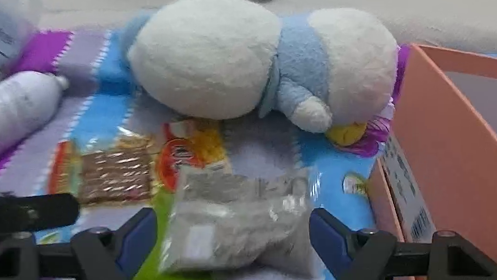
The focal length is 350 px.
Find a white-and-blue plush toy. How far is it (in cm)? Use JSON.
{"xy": [210, 57], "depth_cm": 24.9}
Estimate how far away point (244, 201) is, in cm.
20.7
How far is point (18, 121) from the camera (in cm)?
27.1
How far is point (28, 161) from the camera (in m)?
0.261
